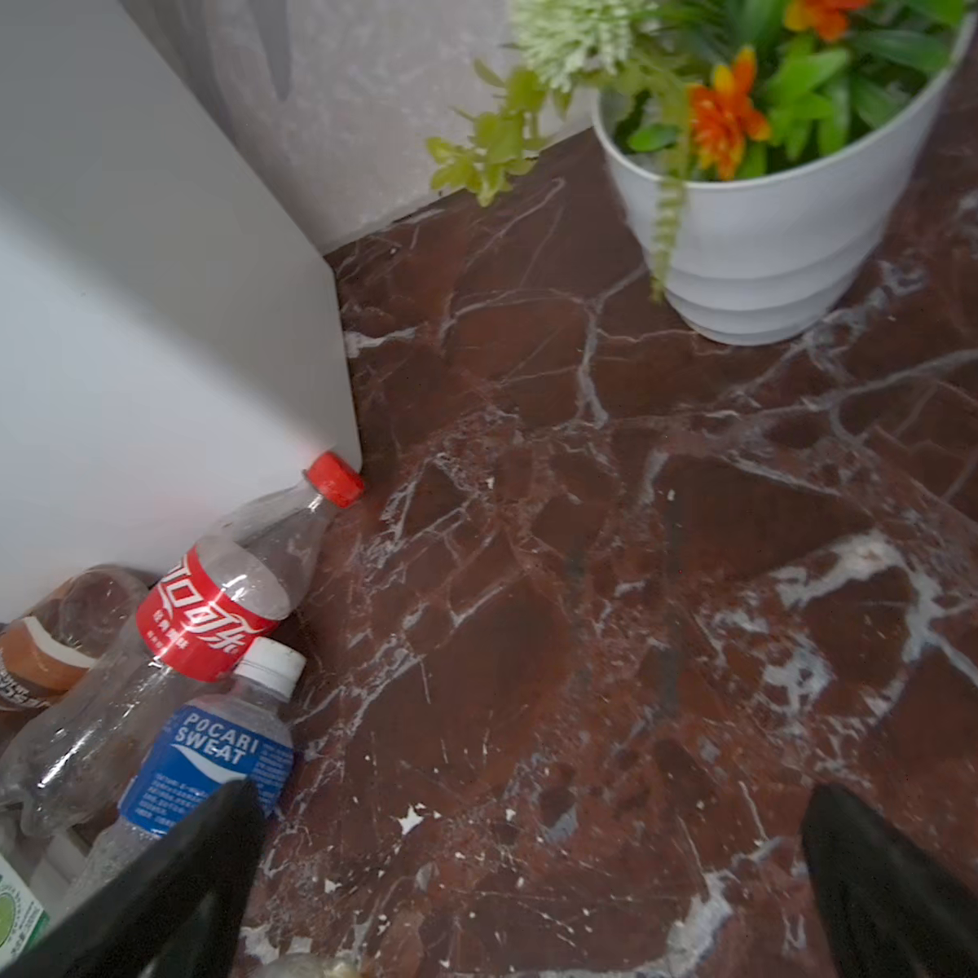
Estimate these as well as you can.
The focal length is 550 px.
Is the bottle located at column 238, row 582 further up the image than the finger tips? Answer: Yes.
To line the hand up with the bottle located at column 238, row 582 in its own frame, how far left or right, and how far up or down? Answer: Left: 14.6 centimetres; down: 8.1 centimetres.
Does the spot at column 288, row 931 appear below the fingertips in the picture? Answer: Yes.
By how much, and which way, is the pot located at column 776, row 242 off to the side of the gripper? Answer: Right: 9.8 centimetres.
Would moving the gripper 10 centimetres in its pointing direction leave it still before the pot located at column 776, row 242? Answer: Yes.
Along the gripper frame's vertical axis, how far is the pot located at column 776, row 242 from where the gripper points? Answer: Up: 7.3 centimetres.
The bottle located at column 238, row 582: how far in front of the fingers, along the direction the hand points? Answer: About 17.7 centimetres.
